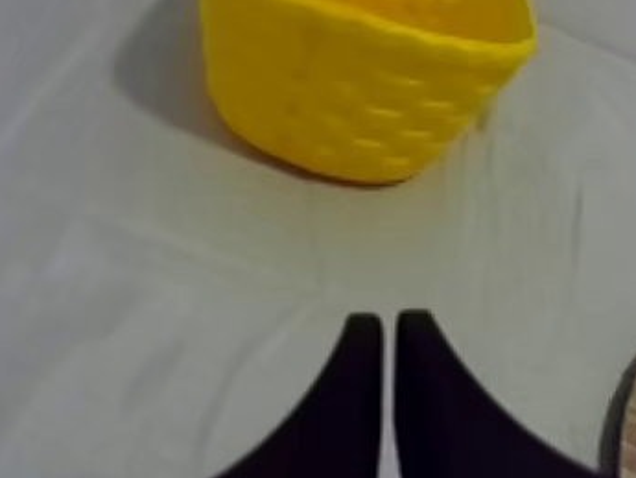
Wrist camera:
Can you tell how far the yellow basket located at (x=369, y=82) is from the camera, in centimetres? That's 35.9cm.
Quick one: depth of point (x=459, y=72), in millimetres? That's 355mm.
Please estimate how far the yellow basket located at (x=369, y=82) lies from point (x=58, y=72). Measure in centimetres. My estimate is 21.8cm.
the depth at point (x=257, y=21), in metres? It's about 0.352m away.
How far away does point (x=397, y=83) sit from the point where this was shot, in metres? It's about 0.360m away.
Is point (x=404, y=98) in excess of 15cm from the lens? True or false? True.
